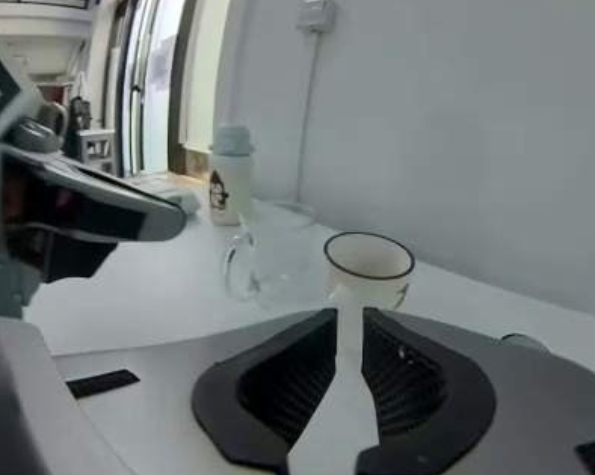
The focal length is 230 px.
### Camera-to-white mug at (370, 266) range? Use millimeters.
206 mm

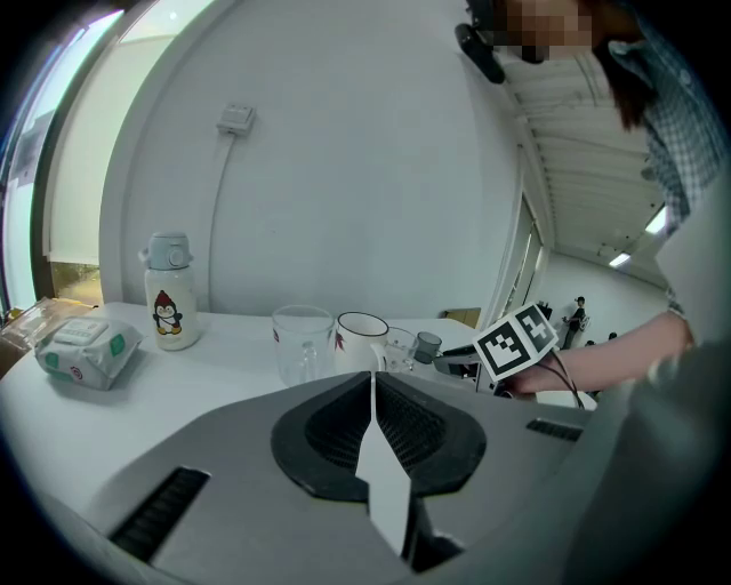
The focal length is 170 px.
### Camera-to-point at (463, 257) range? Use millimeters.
918 mm

